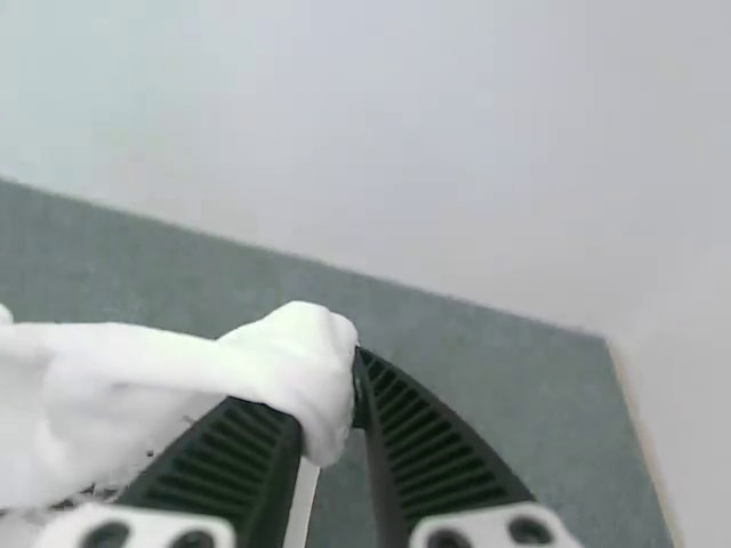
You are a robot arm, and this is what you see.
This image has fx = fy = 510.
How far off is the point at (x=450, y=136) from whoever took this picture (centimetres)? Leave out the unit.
46.0

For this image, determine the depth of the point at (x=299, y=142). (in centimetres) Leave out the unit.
46.9

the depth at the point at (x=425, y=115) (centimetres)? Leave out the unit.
44.8

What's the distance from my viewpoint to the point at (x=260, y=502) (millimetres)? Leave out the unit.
85

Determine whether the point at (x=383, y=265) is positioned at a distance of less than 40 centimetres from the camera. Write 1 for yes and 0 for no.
0

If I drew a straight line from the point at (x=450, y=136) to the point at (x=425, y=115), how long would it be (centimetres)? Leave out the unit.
3.0

